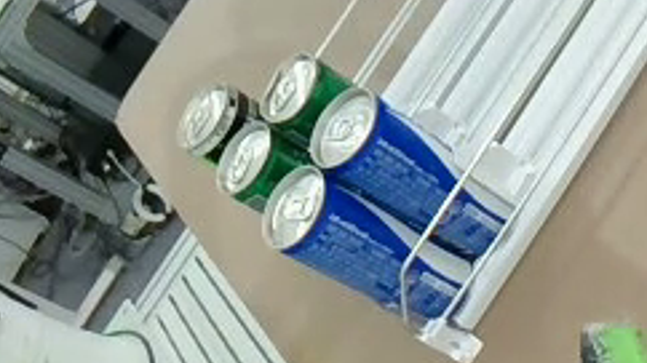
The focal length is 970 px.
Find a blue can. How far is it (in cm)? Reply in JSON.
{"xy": [316, 222], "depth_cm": 52.9}
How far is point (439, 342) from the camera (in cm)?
58.1
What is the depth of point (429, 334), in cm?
57.6
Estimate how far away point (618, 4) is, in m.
0.64
